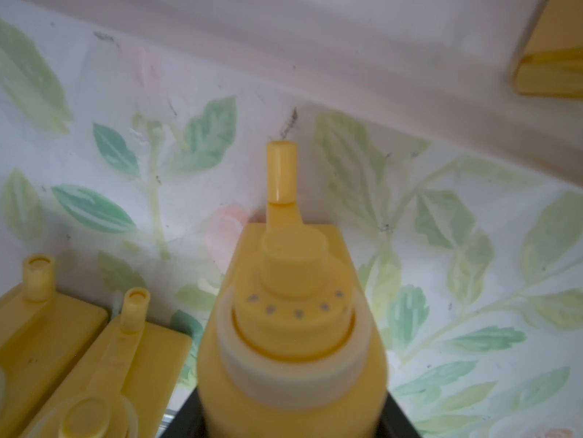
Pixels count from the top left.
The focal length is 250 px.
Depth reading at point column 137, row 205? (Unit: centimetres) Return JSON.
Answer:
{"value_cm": 11.7}
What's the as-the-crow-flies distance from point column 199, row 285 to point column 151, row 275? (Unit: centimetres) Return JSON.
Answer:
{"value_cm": 2.7}
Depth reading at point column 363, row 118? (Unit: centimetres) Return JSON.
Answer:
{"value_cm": 10.1}
